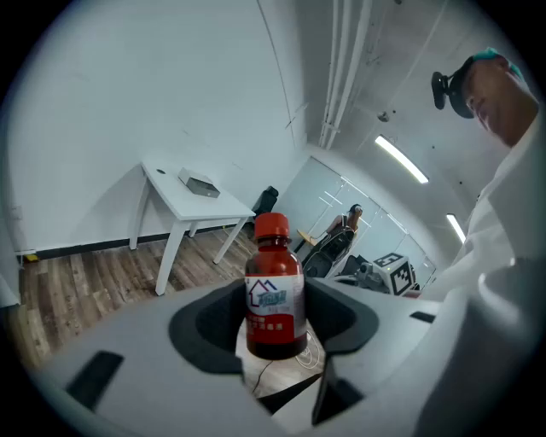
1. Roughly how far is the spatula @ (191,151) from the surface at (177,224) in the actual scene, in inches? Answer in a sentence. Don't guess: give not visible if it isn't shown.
not visible
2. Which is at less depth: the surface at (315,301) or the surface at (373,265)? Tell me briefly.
Should be the surface at (315,301).
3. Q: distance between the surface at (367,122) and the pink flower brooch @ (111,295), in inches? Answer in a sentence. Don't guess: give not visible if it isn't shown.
not visible
